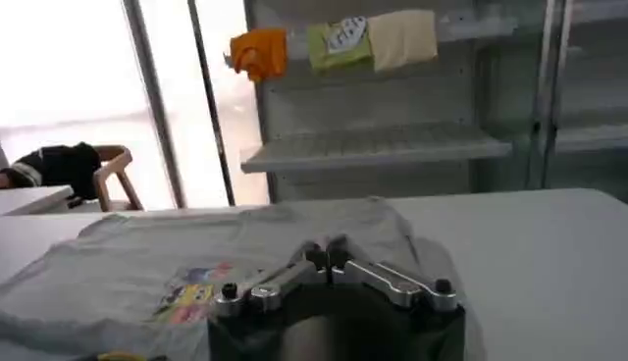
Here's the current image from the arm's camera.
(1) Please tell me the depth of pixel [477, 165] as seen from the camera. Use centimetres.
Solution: 136.5 cm.
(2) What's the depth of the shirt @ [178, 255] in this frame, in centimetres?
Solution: 46.5 cm.
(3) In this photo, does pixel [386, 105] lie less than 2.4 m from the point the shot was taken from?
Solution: Yes.
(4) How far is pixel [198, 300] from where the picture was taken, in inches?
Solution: 14.3 in.
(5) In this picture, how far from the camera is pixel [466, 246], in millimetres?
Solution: 403 mm.
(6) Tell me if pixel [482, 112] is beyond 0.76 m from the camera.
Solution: Yes.
